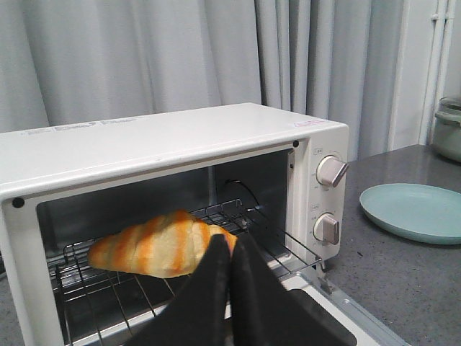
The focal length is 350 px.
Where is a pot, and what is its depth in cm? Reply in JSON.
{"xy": [448, 130], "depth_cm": 82.4}
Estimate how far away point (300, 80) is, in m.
0.756
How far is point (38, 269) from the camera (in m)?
0.282
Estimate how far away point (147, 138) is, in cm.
37.2
